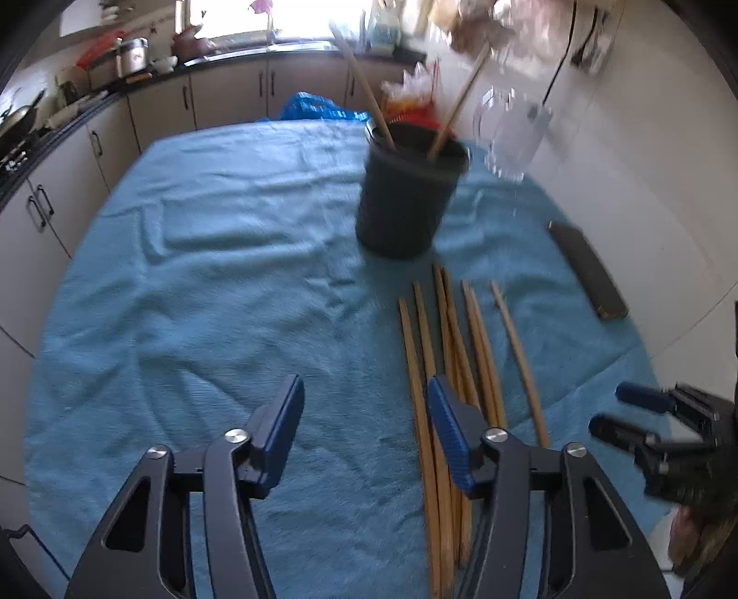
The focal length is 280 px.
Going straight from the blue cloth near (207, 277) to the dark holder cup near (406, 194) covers 16.9 cm.
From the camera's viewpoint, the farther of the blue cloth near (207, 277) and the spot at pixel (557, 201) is the spot at pixel (557, 201).
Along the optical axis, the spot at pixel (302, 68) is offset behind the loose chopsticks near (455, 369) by 70.2 cm.
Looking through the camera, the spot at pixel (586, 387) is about 20.1 cm away.
